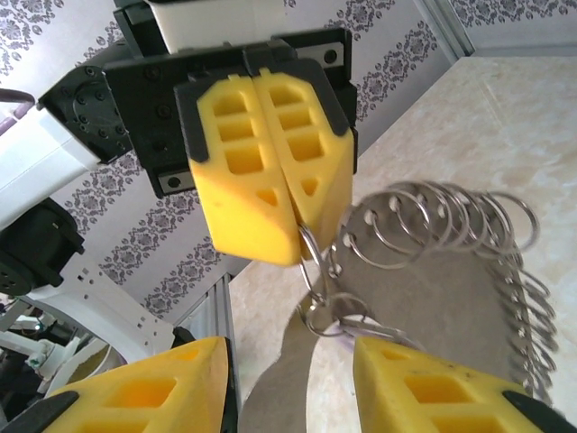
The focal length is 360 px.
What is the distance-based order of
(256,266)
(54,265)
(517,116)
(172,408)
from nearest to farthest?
(172,408)
(54,265)
(517,116)
(256,266)

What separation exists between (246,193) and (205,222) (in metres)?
0.732

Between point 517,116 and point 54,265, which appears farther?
point 517,116

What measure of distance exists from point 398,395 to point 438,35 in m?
0.855

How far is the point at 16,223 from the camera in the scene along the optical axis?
0.365 m

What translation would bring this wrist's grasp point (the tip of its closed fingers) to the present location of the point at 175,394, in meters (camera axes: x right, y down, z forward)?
(-0.021, -0.004, -0.029)

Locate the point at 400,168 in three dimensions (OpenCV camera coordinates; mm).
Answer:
(201, -93, 637)

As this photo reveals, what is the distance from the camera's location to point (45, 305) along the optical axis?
414mm

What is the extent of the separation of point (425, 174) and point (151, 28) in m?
0.485

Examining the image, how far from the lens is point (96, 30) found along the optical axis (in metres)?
0.619

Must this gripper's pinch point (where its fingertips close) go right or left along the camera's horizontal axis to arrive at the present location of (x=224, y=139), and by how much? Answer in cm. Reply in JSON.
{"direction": "left", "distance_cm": 2.1}

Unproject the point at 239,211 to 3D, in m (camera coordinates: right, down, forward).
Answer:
(-0.014, -0.002, 0.099)

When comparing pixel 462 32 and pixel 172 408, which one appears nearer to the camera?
pixel 172 408

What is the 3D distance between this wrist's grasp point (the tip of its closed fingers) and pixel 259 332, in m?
0.558

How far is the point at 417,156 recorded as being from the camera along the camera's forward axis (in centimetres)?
62.1

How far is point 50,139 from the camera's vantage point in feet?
0.823

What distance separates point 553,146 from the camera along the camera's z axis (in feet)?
1.425

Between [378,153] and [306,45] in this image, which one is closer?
[306,45]

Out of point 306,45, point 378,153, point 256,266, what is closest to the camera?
point 306,45

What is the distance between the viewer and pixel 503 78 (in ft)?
1.924

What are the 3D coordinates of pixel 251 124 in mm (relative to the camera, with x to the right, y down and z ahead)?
(-12, -30, 111)

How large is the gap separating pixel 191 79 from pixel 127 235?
729mm

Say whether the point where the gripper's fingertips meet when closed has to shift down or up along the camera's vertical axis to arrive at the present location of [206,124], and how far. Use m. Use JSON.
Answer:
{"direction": "up", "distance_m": 0.065}

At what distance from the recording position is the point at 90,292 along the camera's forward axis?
16.77 inches

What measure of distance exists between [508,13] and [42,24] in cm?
79.6

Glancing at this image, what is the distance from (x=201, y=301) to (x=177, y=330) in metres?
0.331

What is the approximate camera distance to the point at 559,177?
402 mm
